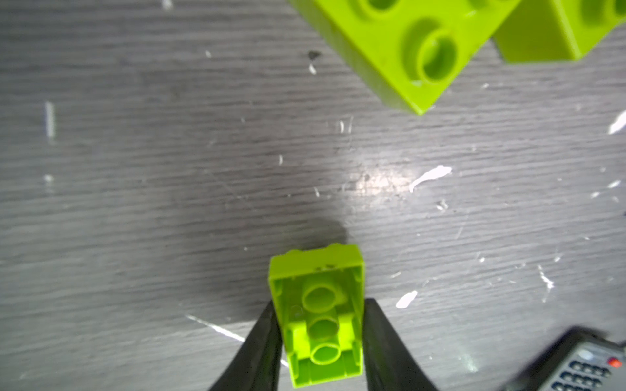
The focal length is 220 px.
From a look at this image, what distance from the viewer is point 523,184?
0.277ft

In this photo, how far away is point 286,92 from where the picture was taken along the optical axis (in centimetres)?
6.1

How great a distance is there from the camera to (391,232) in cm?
8.7

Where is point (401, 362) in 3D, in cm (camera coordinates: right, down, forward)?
(2.5, 4.3, 6.2)

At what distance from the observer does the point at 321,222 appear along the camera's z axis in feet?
0.267

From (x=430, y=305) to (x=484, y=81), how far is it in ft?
0.315

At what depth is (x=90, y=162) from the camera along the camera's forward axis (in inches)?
2.52

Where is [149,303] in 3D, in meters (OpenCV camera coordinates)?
(-0.063, 0.039, 0.089)

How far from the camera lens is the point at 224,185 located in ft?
0.234

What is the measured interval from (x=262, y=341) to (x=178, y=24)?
3.33 inches

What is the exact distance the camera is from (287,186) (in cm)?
7.4

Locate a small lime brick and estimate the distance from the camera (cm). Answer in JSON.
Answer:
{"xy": [321, 326], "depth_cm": 8.3}

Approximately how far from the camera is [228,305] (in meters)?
0.095

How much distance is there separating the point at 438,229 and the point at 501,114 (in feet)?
0.144

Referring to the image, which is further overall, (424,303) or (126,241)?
(424,303)

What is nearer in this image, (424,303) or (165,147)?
(165,147)

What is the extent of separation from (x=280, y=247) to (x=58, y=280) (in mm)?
76
